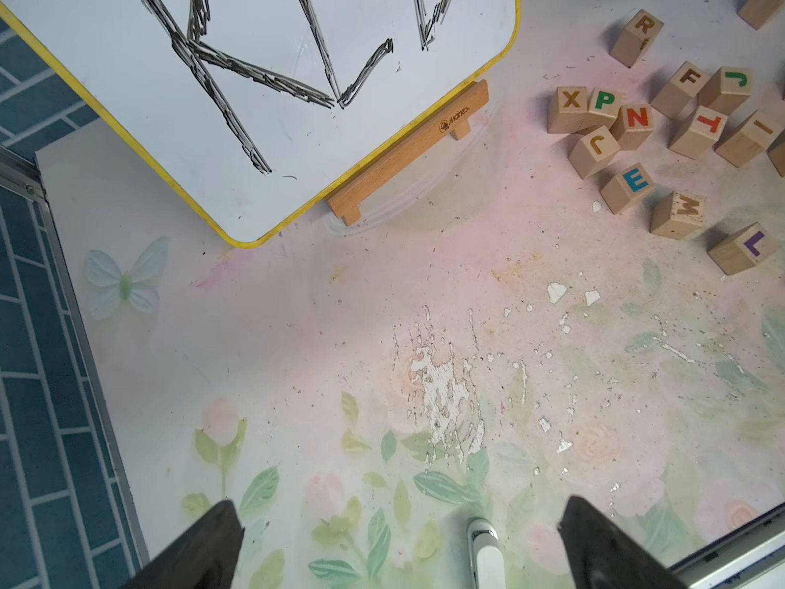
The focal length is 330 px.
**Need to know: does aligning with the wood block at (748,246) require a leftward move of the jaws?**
Nope

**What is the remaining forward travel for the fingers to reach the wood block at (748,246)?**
Looks like 9.4 in.

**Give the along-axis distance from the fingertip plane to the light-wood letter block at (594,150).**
That'd be 12.0 in.

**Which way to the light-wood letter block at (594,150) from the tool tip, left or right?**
Right!

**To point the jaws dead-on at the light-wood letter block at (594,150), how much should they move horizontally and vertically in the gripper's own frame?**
It's 7.8 in right and 3.0 in up in the gripper's frame.

